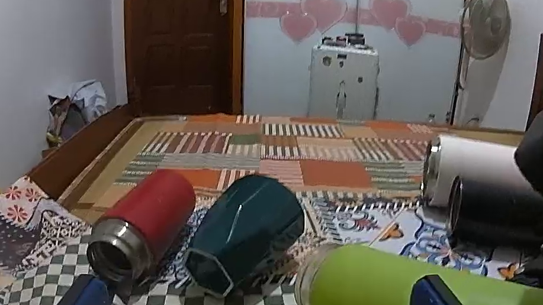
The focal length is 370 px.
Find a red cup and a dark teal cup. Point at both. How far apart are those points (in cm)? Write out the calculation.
Red cup: at (141, 230), depth ≈ 26.2 cm
Dark teal cup: at (242, 236), depth ≈ 24.9 cm
Gap across the image ≈ 7.7 cm
Depth gap = 26.2 - 24.9 = 1.3 cm
Total distance = sqrt(gap across the image^2 + depth gap^2) = sqrt(7.7^2 + 1.3^2) = 7.8 cm
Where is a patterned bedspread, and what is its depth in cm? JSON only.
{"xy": [319, 159], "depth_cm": 104.2}
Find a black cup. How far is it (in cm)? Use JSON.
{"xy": [497, 213], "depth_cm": 29.2}
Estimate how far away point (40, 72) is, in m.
1.59
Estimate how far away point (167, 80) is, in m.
2.77
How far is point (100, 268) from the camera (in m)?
0.26
